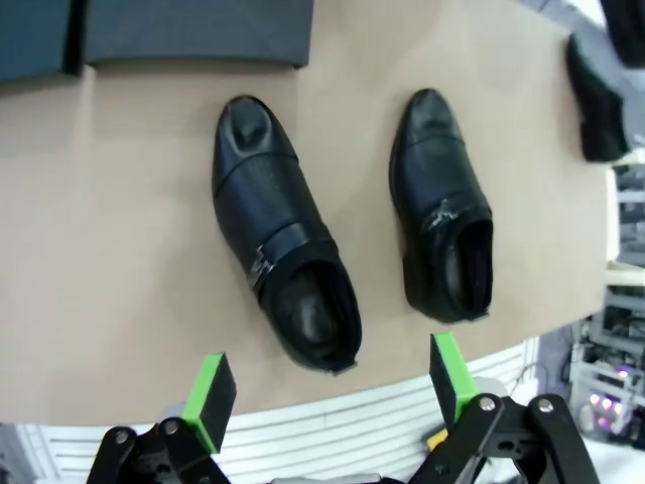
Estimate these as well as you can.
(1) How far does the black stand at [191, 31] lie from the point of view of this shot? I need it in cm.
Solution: 26.7 cm
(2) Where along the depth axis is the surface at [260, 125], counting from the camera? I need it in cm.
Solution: 32.8 cm
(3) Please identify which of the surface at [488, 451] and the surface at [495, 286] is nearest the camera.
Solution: the surface at [488, 451]
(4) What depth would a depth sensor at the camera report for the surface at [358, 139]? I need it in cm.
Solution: 40.2 cm
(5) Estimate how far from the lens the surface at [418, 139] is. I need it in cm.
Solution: 39.5 cm
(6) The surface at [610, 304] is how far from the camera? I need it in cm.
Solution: 181.9 cm
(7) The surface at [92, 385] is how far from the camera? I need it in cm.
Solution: 31.7 cm
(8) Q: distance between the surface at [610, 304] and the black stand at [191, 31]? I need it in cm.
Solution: 255.2 cm
